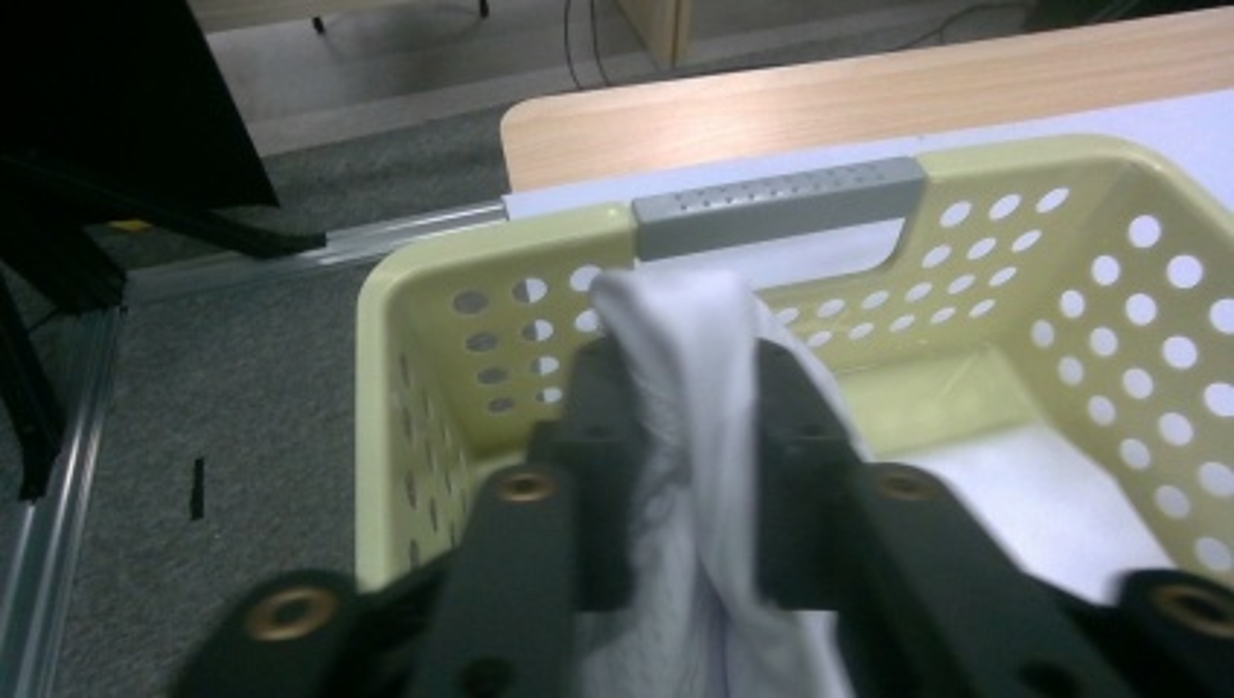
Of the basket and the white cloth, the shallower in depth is the white cloth.
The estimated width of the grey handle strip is 0.6 in.
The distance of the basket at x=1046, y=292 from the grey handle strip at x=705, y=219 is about 5.0 in.
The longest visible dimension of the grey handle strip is 3.0 in.
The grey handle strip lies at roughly 6.2 in from the camera.
